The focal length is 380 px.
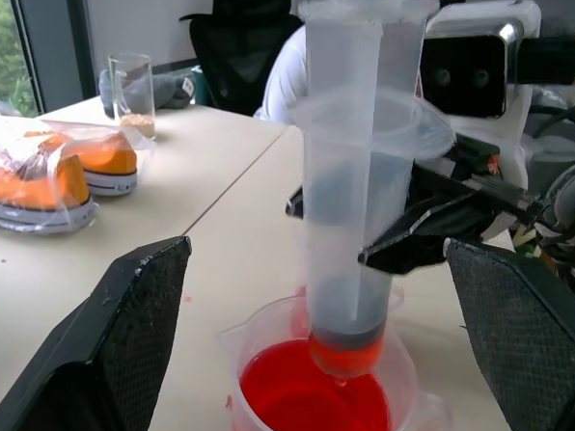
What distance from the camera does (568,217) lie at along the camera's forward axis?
268 millimetres

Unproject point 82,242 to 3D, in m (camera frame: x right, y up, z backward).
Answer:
(-0.212, -0.028, -0.388)

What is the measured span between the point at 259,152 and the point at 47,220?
337 mm

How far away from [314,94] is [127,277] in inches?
3.29

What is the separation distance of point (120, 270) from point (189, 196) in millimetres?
422

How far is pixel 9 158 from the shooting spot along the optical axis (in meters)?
0.38

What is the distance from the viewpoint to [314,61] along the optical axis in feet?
0.39

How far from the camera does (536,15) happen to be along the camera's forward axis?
6.09 inches

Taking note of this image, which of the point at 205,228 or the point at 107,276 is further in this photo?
the point at 205,228

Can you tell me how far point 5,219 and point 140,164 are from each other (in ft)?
0.55

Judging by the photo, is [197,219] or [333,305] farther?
[197,219]

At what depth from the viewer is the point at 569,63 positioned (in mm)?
148

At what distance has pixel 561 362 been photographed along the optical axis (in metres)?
0.06

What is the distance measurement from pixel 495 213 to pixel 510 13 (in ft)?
0.27

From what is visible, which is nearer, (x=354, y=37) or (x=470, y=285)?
(x=470, y=285)

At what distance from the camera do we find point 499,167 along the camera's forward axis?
180 millimetres

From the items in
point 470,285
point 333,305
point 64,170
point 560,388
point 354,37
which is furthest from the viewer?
point 64,170

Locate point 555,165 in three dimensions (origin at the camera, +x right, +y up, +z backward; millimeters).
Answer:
(176, 33, -249)

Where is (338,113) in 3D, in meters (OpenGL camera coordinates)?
(0.016, 0.033, -0.122)

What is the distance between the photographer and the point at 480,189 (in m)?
0.15

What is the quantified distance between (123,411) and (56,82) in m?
1.12

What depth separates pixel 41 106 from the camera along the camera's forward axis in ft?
3.27

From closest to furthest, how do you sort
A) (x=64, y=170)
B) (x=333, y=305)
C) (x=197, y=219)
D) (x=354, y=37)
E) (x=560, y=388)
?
(x=560, y=388)
(x=354, y=37)
(x=333, y=305)
(x=64, y=170)
(x=197, y=219)
